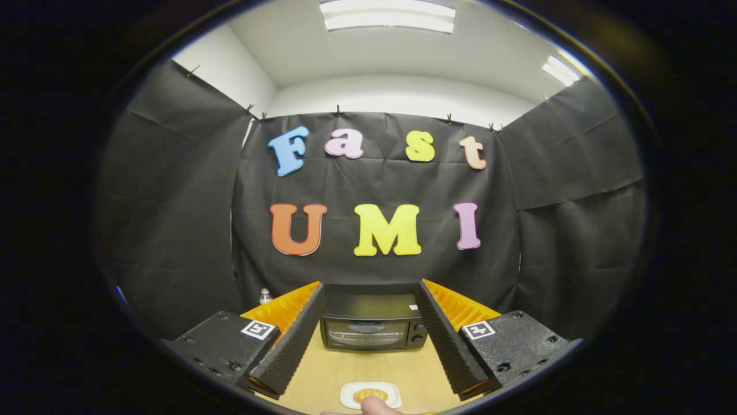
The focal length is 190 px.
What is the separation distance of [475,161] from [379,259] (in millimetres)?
962

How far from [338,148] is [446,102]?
134.0 centimetres

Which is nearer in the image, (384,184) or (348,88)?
(384,184)

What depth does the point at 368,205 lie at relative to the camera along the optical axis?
97.1 cm

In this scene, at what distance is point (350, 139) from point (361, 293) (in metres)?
0.99

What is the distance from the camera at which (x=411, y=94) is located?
1496 millimetres

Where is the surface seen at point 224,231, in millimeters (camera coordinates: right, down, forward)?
(-787, 130, 732)

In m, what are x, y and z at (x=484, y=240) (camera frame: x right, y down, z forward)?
(0.669, 0.209, 0.962)

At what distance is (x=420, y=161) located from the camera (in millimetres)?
1067

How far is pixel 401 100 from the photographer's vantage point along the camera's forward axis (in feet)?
4.84

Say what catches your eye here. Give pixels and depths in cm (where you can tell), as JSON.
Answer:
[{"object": "toaster oven", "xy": [373, 327], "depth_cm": 44.0}, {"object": "smooth wood-look table", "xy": [322, 369]}]

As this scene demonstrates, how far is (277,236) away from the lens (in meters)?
0.86

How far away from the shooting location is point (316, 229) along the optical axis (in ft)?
2.96

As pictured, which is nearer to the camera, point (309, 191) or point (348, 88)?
point (309, 191)

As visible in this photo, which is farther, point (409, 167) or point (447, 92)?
point (447, 92)

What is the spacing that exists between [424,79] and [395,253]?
2.16 meters

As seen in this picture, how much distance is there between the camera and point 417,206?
999 mm

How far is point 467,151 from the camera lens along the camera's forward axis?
3.619 feet
